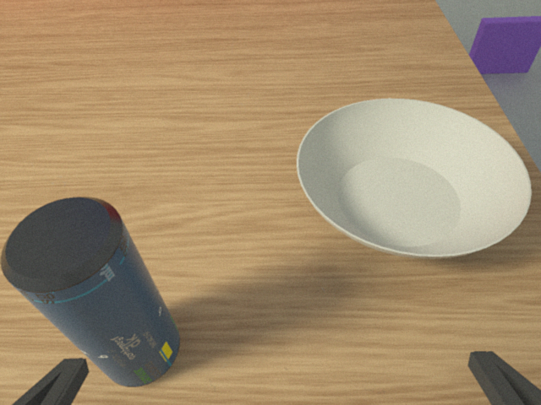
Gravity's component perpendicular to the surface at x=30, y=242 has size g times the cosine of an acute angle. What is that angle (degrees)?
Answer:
0
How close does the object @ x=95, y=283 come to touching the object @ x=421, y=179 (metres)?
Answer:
0.12
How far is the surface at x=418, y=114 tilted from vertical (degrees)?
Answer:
34
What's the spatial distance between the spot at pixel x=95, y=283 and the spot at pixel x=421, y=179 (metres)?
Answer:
0.29
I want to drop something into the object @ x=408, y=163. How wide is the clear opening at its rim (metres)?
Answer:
0.18
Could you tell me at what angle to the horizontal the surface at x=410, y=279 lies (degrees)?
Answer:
0
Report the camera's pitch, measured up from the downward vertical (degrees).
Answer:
41
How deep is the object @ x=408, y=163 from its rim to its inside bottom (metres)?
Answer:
0.04
